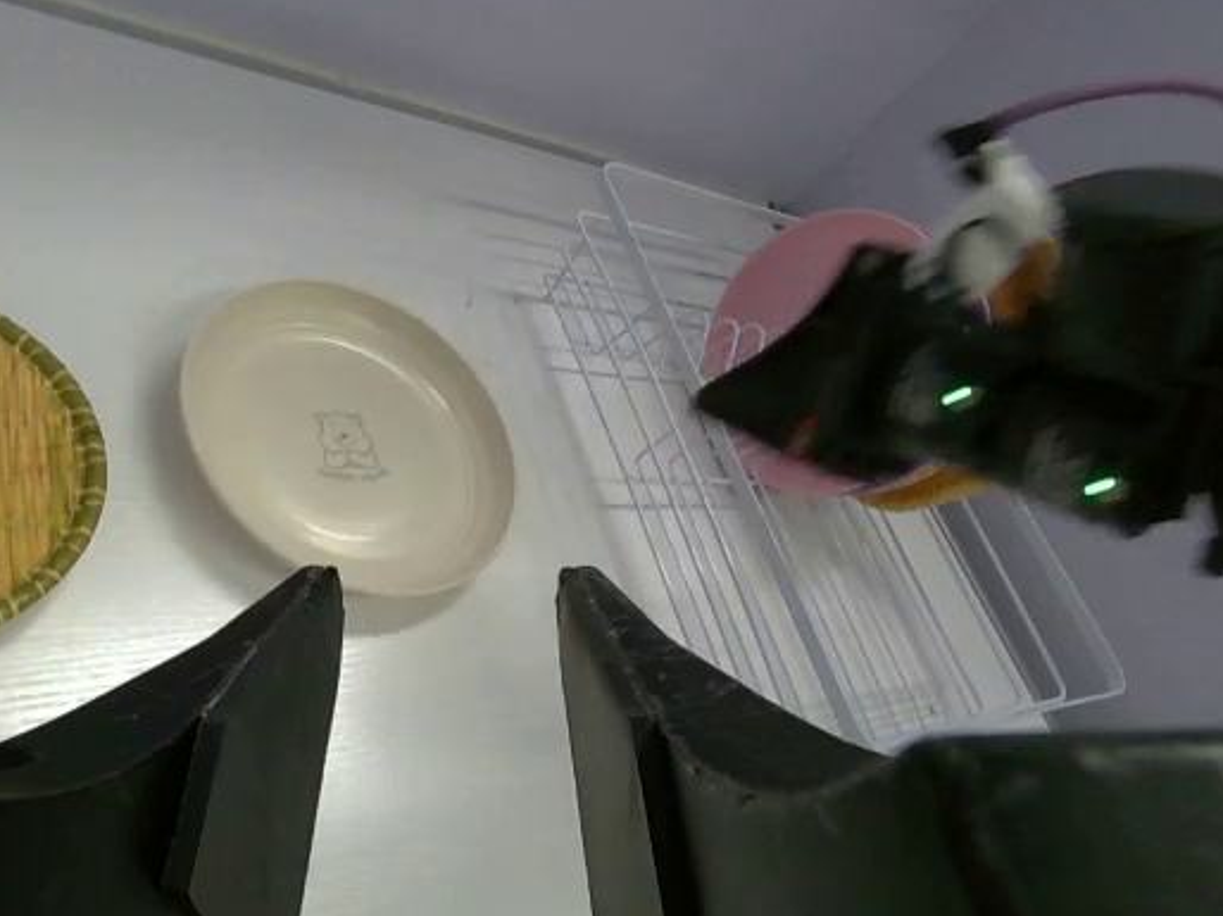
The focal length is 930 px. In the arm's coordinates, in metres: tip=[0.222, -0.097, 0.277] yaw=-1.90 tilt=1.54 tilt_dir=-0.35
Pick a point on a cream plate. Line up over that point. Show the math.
Cream plate: at (346, 436)
Where the gripper would land: (96, 908)
Error right in the image: about 0.077 m
Error up in the image: about 0.252 m
Image right, in the arm's axes = (cos(yaw), sin(yaw)) = (cos(-1.90), sin(-1.90)) = (-0.323, -0.946)
Image up, in the arm's axes = (-sin(yaw), cos(yaw)) = (0.946, -0.323)
Move = error right * image right + error up * image up = 0.077 * (-0.323, -0.946) + 0.252 * (0.946, -0.323) = (0.214, -0.154) m
New position = tip + move = (0.222, -0.097) + (0.214, -0.154) = (0.436, -0.251) m
Distance to move = sqrt(0.214^2 + (-0.154)^2) = 0.264 m
Lined up before the move (within 0.02 m)? 0.264 >= 0.02, so no
